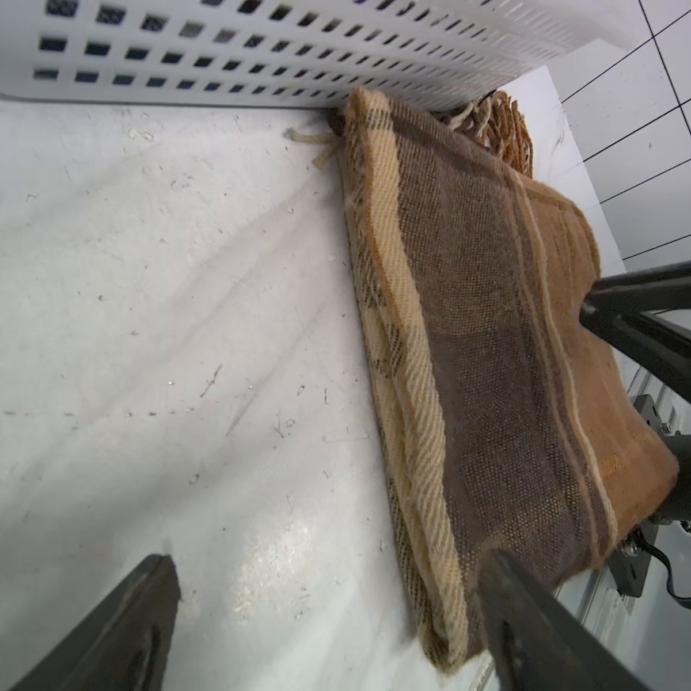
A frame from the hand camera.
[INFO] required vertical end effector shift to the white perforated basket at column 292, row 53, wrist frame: up: 0.113 metres
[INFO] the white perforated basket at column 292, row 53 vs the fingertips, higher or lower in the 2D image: higher
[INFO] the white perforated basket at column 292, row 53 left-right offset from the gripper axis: left: 0.005 metres
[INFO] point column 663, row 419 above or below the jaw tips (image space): above
